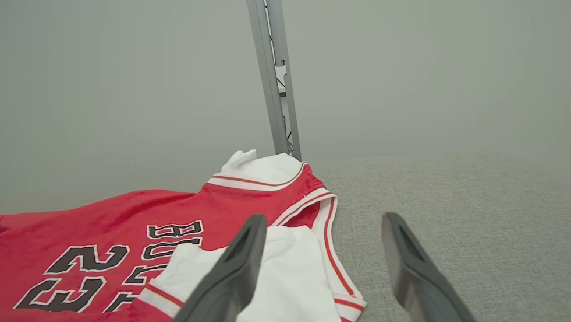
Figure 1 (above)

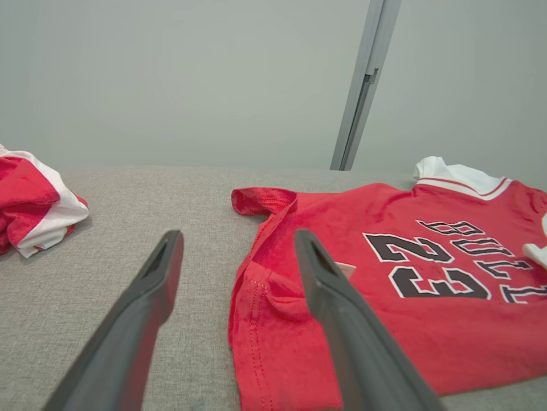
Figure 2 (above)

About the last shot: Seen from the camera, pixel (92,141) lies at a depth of 26.4 inches.
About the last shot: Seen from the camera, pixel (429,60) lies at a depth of 27.7 inches.
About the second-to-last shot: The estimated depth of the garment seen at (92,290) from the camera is 10.1 inches.
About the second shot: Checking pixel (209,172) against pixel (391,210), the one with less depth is pixel (391,210).
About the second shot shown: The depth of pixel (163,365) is 6.5 inches.
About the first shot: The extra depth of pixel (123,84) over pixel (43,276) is 18.7 inches.
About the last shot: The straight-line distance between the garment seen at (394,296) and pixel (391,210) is 5.9 inches.
